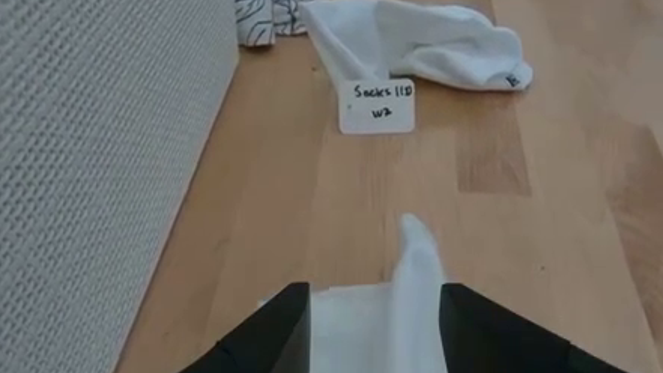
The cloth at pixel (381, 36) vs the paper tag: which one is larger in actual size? The cloth.
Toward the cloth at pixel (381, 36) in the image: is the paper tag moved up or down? Up.
